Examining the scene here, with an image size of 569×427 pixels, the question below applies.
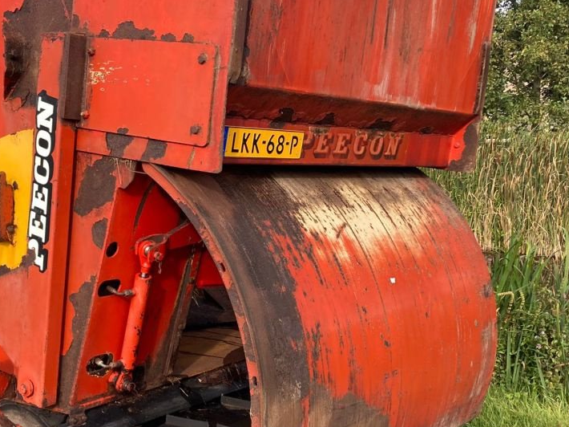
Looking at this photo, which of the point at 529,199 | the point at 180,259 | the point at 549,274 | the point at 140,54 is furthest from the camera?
the point at 529,199

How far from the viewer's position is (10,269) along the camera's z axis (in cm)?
336

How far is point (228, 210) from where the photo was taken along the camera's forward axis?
2919 mm

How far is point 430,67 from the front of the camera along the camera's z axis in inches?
154

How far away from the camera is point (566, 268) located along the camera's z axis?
6.34 m

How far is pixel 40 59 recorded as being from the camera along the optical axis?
3.17 m

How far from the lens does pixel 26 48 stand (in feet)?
10.8

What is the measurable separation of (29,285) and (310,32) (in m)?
1.48

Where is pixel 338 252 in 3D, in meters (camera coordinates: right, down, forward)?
(0.21, 0.15, 3.26)

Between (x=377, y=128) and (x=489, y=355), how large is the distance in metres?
1.24

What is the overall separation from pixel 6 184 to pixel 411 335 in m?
1.77

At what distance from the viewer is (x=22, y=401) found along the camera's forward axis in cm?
337

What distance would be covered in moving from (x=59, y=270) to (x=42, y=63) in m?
0.80

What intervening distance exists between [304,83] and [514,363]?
11.7 feet

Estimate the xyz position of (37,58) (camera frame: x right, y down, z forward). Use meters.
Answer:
(-0.99, -0.62, 3.27)

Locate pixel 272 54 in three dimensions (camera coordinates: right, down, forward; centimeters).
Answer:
(-4, -55, 291)

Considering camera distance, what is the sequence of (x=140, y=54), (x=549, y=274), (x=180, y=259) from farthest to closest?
(x=549, y=274) > (x=180, y=259) > (x=140, y=54)

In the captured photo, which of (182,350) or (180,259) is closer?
(180,259)

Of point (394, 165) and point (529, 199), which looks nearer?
point (394, 165)

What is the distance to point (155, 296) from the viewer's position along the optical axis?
138 inches

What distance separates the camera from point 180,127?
2.79 meters

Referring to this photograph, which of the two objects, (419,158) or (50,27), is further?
(419,158)

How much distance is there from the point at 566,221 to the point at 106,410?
785 centimetres
